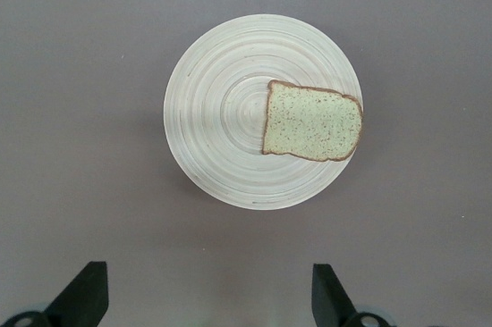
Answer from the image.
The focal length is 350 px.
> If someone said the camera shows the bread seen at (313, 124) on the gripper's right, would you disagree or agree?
agree
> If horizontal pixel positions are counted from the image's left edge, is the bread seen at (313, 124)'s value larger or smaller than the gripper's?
larger
